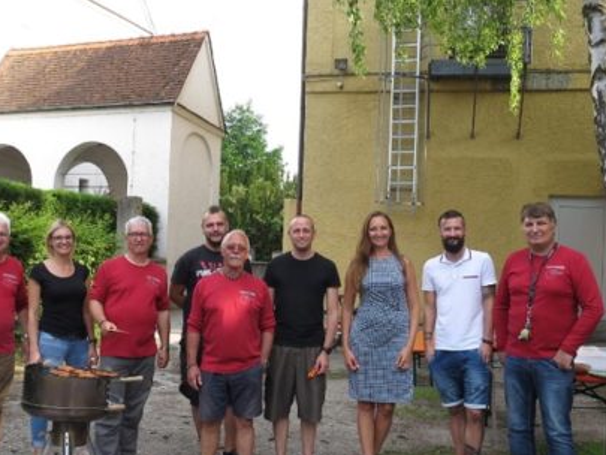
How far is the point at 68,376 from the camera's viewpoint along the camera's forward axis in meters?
3.83

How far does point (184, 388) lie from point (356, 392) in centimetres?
128

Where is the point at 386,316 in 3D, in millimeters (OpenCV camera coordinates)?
(535, 572, 4788)

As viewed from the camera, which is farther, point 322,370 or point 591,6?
point 591,6

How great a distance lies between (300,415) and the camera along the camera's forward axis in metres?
4.98

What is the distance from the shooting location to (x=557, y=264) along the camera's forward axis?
438 cm

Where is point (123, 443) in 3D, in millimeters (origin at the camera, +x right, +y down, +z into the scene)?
(-1251, 1506, 5111)

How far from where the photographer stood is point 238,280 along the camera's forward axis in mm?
4757

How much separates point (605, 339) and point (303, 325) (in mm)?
8044

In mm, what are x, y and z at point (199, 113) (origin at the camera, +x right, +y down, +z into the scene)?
(-2934, -3245, 21004)

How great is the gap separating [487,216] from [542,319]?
26.6 feet

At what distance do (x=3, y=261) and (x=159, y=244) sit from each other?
14.0 m

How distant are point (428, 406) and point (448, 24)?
16.5 feet

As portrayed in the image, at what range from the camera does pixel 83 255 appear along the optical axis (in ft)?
37.9

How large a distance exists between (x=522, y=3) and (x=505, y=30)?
170 cm

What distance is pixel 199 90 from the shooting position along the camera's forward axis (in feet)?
69.2

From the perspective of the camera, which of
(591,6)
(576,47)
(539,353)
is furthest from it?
(576,47)

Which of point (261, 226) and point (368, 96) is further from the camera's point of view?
point (261, 226)

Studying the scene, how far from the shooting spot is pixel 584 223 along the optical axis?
1224cm

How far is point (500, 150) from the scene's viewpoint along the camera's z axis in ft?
40.2

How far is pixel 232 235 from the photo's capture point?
476 cm

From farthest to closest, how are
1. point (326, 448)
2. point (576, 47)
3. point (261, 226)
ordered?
1. point (261, 226)
2. point (576, 47)
3. point (326, 448)

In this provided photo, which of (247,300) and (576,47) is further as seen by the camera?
(576,47)
